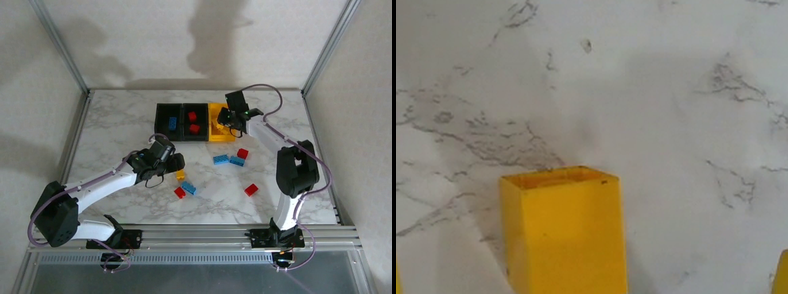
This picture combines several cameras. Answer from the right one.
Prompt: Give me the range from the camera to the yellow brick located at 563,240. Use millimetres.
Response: 161 mm

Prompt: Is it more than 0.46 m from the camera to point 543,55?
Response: no

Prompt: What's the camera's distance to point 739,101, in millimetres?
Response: 219 mm

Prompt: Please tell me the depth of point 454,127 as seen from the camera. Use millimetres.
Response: 176 mm

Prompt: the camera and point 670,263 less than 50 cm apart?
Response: yes

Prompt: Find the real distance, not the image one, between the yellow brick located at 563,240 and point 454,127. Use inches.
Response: 2 in

